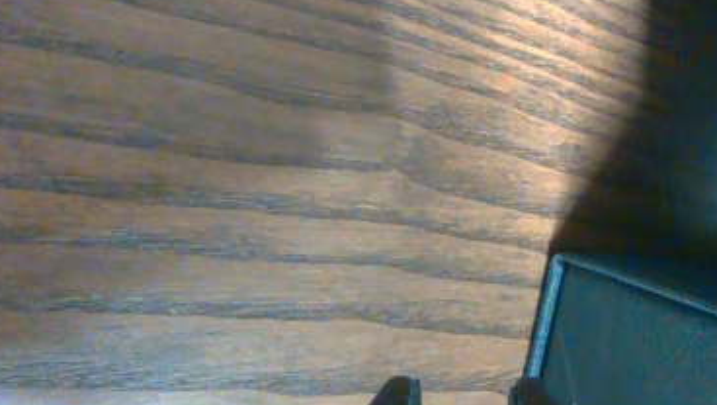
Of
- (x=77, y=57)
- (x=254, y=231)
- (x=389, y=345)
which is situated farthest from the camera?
(x=389, y=345)

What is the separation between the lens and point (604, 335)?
0.154 metres

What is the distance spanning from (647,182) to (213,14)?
13.4 centimetres

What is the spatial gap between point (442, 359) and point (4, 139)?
0.335 ft

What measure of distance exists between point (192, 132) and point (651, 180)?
135 millimetres

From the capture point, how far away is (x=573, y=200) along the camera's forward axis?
168 mm

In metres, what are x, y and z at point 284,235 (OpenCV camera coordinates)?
(-0.014, 0.006, 0.129)

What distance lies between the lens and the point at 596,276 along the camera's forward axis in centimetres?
15.7

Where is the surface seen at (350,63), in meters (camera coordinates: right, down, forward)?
(-0.001, -0.028, 0.128)

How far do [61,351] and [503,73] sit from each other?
0.105 metres

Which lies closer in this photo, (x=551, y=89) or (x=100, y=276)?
(x=100, y=276)

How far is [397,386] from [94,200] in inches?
2.34

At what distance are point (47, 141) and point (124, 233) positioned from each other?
1.9 centimetres

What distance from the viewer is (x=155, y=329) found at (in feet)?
0.398

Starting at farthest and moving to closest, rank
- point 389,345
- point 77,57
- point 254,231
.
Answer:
point 389,345
point 254,231
point 77,57

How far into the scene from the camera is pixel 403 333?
149mm

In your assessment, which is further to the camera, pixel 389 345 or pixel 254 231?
pixel 389 345

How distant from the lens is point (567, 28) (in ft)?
0.505

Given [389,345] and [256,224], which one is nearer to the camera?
[256,224]

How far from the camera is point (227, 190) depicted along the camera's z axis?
122mm

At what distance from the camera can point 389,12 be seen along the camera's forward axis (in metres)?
0.130

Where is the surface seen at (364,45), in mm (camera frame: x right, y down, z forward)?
(2, -32, 129)

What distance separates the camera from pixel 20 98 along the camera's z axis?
10.4cm
